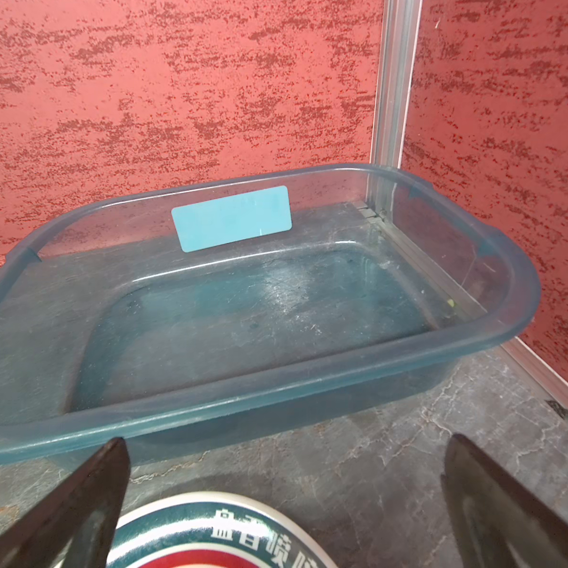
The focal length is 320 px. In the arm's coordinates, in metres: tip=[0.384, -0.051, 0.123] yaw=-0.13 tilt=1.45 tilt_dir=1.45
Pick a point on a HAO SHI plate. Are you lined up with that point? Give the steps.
HAO SHI plate: at (192, 529)
Going straight down, the gripper lands: below the image
Offset right in the image ≈ -0.054 m
Offset up in the image ≈ 0.020 m
Image right, in the arm's axes = (cos(yaw), sin(yaw)) = (cos(-0.13), sin(-0.13)) = (0.992, -0.130)
Image up, in the arm's axes = (-sin(yaw), cos(yaw)) = (0.130, 0.992)
Move = offset right × image right + offset up × image up = -0.054 × (0.992, -0.130) + 0.020 × (0.130, 0.992) = (-0.051, 0.027) m
Target = tip + move = (0.384, -0.051) + (-0.051, 0.027) = (0.333, -0.024) m
Distance to move = √((-0.051)² + 0.027²) = 0.058 m
Lined up (within 0.02 m)? 0.058 ≥ 0.02, so no
